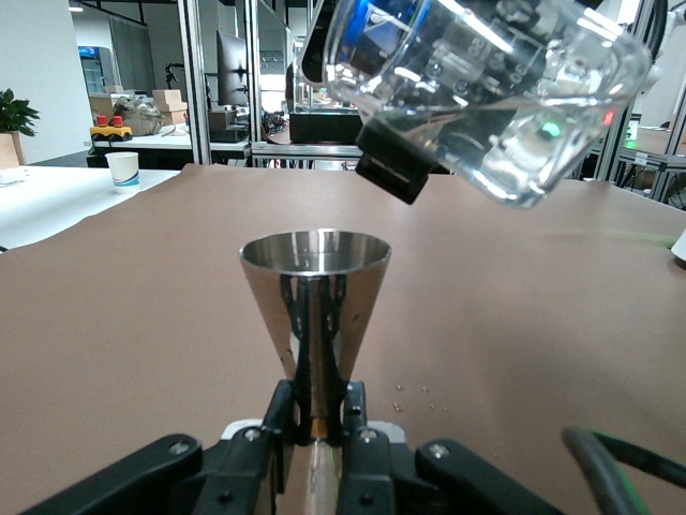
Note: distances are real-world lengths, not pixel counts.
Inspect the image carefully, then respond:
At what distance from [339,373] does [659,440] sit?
0.290 meters

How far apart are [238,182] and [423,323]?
2.416 ft

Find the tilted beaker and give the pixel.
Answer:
[495,92]

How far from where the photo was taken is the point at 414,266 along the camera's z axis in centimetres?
57.0

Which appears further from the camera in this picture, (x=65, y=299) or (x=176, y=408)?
(x=65, y=299)

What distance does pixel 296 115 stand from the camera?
1.707 metres

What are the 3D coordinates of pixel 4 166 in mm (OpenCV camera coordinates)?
(-927, -259, 1118)

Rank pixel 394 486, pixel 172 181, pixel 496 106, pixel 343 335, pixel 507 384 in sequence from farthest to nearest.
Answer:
1. pixel 172 181
2. pixel 507 384
3. pixel 496 106
4. pixel 343 335
5. pixel 394 486

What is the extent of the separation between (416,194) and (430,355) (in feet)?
0.632

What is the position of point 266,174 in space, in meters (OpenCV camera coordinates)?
(-0.219, -0.241, 1.139)

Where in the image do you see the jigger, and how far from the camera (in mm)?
[315,306], 110 mm

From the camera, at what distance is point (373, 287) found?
11.7 cm

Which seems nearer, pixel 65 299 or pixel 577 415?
pixel 577 415

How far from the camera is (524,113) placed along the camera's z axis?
18.0 centimetres

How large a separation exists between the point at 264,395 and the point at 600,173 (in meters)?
1.249

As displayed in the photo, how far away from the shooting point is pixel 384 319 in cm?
43.7

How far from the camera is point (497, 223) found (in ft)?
2.510

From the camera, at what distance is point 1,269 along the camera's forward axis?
0.520m

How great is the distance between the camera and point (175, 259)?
0.570 metres
